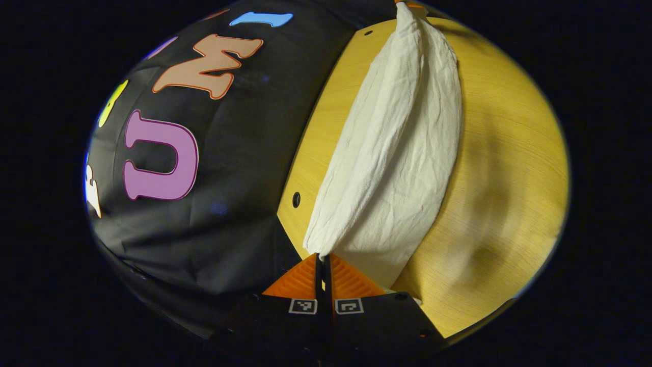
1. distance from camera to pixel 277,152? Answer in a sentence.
From the viewpoint of this photo, pixel 277,152 is 52.4 centimeters away.
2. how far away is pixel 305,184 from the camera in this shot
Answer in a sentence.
From the lens, pixel 305,184 is about 48.2 centimeters away.
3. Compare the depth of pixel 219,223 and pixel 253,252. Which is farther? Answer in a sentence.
Between pixel 219,223 and pixel 253,252, the one lying at greater depth is pixel 253,252.
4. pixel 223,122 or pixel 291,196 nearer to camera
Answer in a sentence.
Of pixel 223,122 and pixel 291,196, the camera is closer to pixel 223,122.
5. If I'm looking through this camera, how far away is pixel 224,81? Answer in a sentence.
Seen from the camera, pixel 224,81 lies at a depth of 32.2 centimeters.
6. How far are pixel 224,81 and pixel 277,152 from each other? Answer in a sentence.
The 3D distance between pixel 224,81 and pixel 277,152 comes to 33.7 centimeters.
